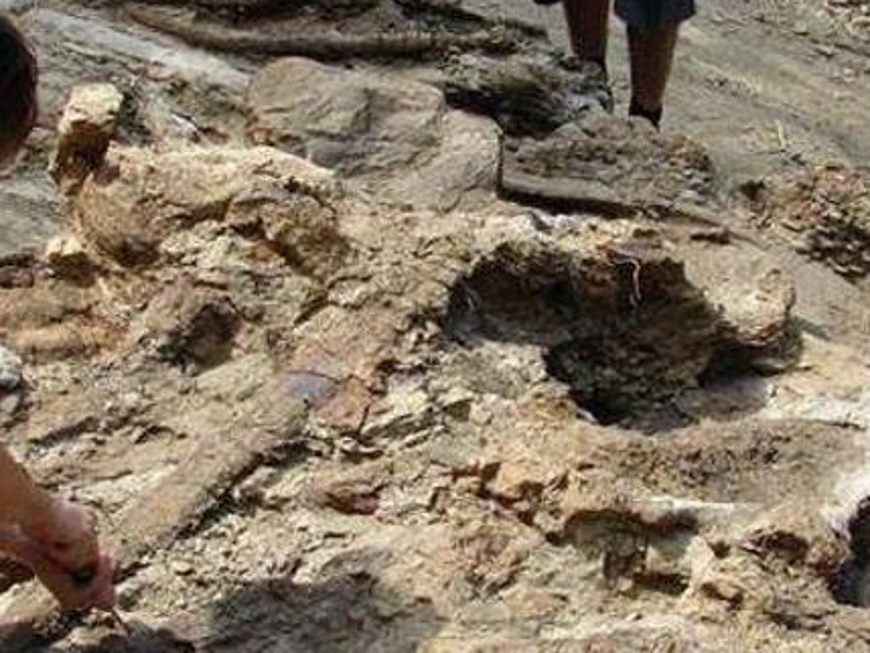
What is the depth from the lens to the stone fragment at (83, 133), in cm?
374.2
